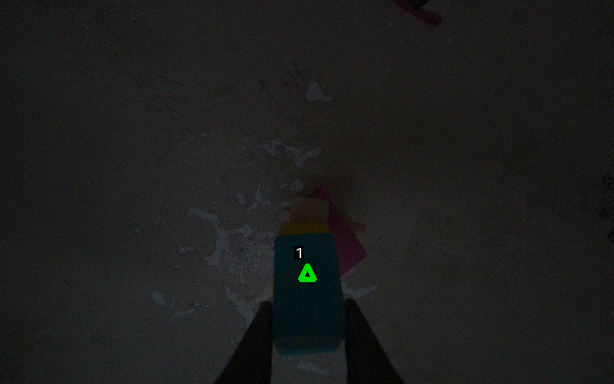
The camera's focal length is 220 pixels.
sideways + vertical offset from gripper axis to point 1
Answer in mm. 2 mm right, 14 mm up
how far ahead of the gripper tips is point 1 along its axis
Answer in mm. about 9 mm
